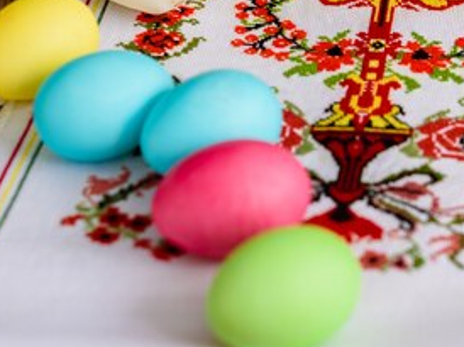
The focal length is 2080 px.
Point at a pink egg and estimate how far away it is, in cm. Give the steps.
Pixel: (229, 197)
Edge pixels: (154, 220), (307, 171)
Apparent size = √((307 - 154)² + (220 - 171)²) = 161 px
True size ≈ 5.8 cm
Distance from the camera = focal length · true size / apparent size = 2080 · 5.8 / 161 = 74.9 cm
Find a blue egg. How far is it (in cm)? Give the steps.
Pixel: (99, 104)
Edge pixels: (41, 139), (163, 66)
Apparent size = √((163 - 41)² + (139 - 66)²) = 142 px
True size ≈ 5.5 cm
Distance from the camera = focal length · true size / apparent size = 2080 · 5.5 / 142 = 80.6 cm
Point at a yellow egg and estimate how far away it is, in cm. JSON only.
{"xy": [31, 43], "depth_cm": 83.5}
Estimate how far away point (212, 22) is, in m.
0.91
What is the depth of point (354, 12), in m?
0.91
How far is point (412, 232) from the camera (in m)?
0.78
